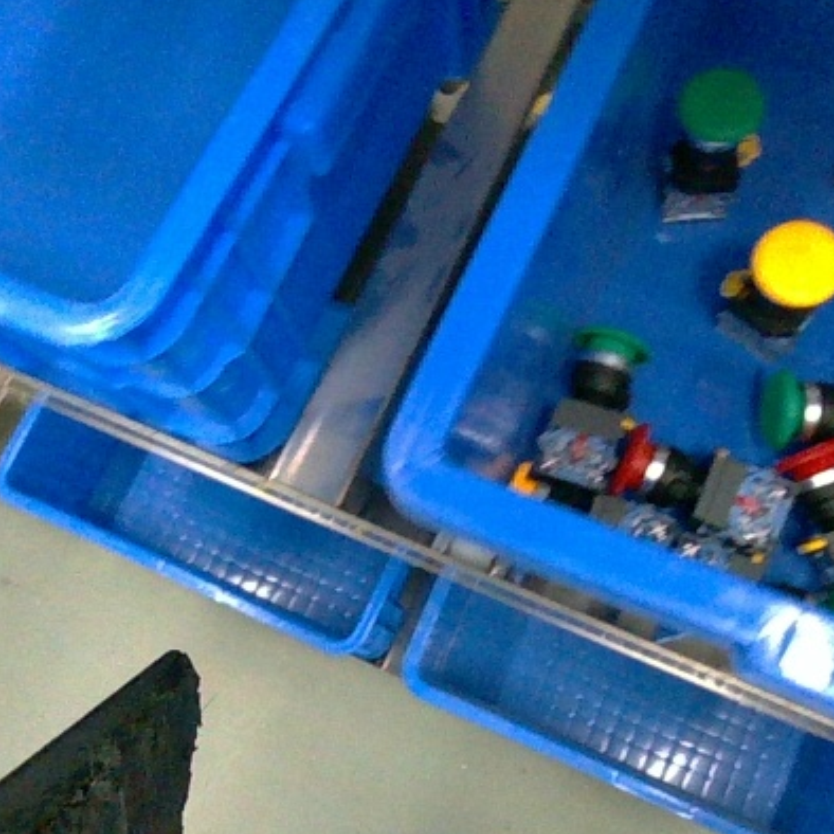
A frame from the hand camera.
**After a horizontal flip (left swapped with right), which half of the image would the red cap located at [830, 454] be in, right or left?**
left

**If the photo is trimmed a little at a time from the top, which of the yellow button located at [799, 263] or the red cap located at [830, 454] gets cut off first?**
the yellow button

